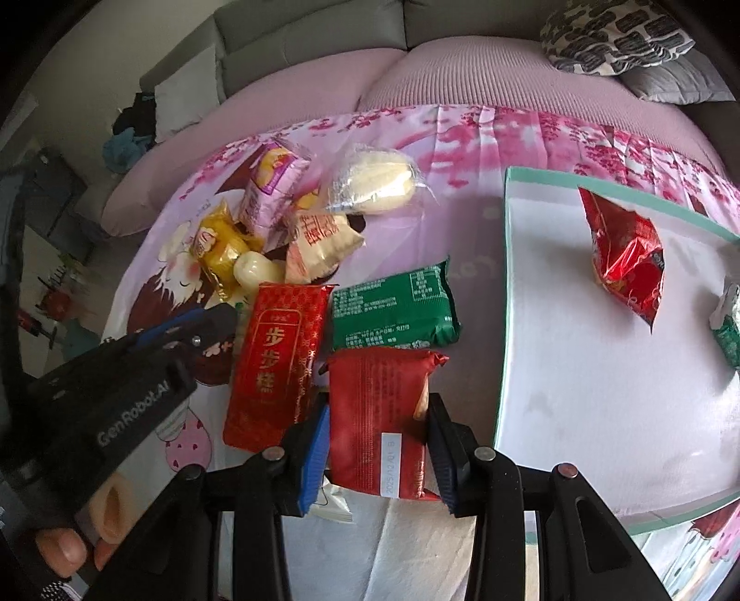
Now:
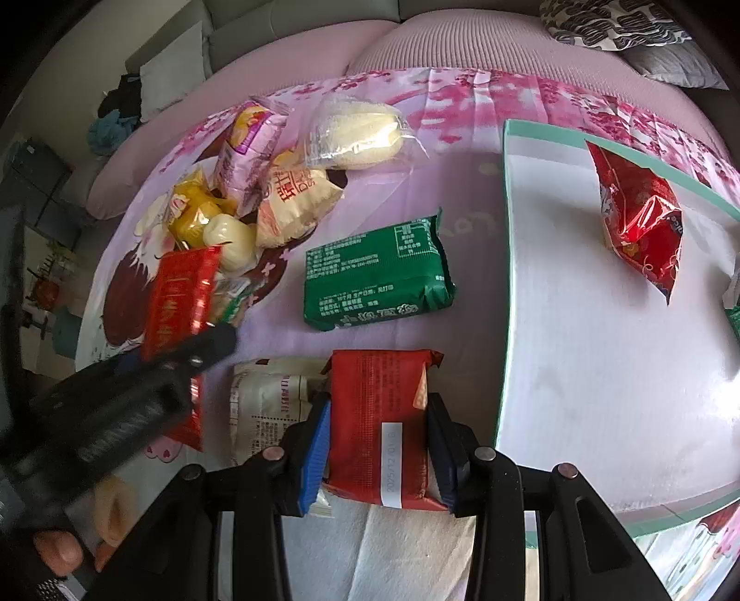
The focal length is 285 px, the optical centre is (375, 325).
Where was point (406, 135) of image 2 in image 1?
[418, 183]
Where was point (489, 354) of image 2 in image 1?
[489, 382]
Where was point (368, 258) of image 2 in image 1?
[388, 301]
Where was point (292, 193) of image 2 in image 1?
[318, 238]
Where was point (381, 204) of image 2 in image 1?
[396, 248]
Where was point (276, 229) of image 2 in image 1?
[303, 269]
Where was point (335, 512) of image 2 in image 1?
[355, 519]
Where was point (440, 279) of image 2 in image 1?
[449, 319]
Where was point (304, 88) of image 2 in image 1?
[319, 123]
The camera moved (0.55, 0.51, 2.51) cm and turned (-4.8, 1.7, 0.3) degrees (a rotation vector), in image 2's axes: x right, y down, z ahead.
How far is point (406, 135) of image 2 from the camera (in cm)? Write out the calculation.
Same point in image 1: (418, 183)
Lens distortion: too large to triangulate
Estimated depth ~ 15.8 cm
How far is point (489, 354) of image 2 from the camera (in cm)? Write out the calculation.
Same point in image 1: (489, 382)
Lens distortion: too large to triangulate
Estimated depth ~ 12.9 cm
